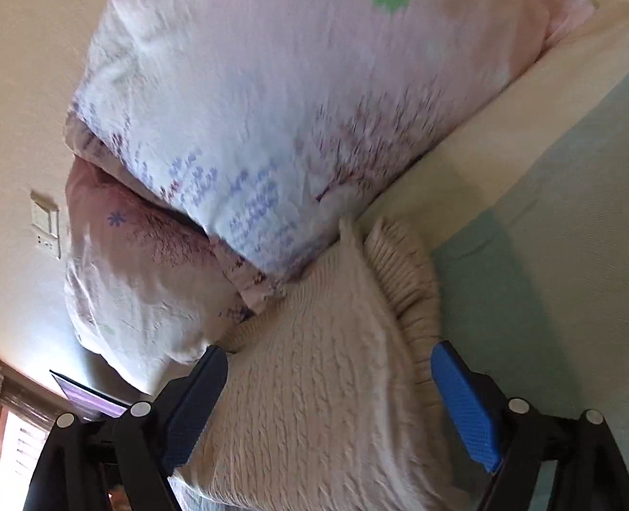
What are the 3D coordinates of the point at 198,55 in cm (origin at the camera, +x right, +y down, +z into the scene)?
(-8.8, -15.0, 17.1)

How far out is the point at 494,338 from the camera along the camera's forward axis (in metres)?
0.124

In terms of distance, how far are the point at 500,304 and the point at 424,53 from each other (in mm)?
170

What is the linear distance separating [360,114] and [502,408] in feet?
0.669

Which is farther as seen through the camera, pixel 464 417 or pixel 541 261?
pixel 541 261

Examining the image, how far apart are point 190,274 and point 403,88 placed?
0.325m

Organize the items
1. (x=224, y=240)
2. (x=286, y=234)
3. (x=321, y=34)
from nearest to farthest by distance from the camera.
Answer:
(x=321, y=34) → (x=286, y=234) → (x=224, y=240)

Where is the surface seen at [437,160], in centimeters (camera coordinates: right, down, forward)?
(9.6, -7.6, 21.1)

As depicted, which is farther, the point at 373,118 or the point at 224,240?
the point at 224,240

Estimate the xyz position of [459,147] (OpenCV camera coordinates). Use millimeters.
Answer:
(108, -83, 195)

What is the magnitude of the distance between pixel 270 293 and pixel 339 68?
270mm

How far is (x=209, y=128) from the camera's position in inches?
8.59

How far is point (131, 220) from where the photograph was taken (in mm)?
346

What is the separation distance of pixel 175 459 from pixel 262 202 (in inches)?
9.33

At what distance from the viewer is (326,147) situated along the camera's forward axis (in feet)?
0.743

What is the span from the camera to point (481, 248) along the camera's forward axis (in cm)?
15.3

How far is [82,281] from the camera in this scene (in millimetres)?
354

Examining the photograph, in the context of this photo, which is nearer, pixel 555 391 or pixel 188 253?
pixel 555 391

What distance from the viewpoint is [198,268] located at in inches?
14.66

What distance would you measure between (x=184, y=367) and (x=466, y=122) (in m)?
0.540

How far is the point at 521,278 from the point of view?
0.123m

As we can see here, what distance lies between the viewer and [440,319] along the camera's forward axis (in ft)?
0.517

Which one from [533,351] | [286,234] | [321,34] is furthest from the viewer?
[286,234]
